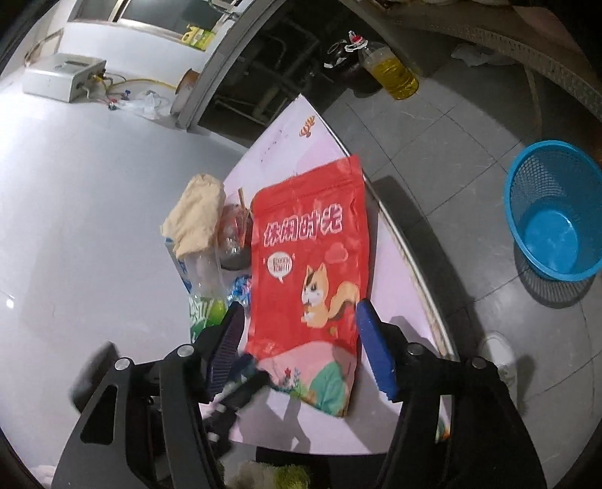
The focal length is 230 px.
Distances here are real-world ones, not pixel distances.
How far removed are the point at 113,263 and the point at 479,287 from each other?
0.99 meters

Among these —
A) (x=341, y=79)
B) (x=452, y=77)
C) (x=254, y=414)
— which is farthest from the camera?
(x=341, y=79)

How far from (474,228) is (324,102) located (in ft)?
4.26

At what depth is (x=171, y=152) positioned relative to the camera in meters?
0.90

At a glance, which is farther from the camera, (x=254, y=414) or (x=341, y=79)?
(x=341, y=79)

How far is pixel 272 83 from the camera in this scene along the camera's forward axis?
4.141 ft

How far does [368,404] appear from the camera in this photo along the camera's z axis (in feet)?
0.41

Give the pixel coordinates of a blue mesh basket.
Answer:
[527, 177]

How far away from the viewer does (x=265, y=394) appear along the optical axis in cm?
21.2

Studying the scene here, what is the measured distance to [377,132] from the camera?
35.20 inches

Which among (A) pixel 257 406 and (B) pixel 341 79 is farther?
(B) pixel 341 79

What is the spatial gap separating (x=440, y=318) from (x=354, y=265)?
7.5cm

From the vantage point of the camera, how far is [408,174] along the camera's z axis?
71.2cm

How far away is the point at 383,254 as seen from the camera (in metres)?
0.16

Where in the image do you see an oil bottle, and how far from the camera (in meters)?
(391, 72), 0.702 meters

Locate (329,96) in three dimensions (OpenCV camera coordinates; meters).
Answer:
(0.203, -1.016, 1.295)

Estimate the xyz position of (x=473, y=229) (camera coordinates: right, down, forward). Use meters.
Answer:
(0.466, -0.050, 0.485)

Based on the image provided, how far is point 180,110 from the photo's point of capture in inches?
38.52

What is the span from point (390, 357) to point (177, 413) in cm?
7.1
